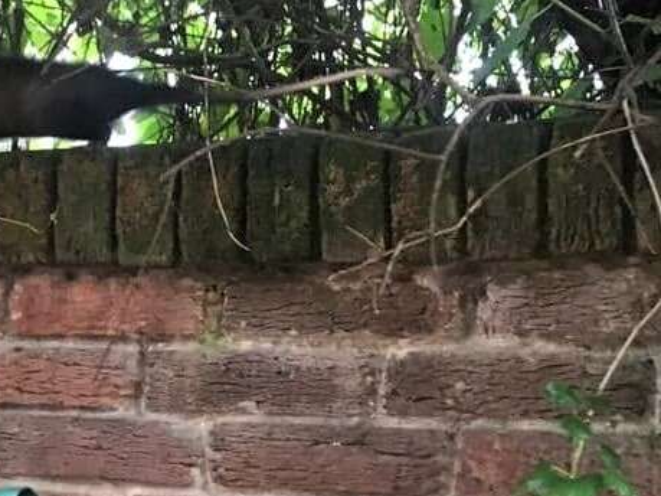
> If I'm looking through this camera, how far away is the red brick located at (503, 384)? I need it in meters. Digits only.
1.49
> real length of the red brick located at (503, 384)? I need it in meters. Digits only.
0.22
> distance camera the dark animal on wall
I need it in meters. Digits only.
1.94
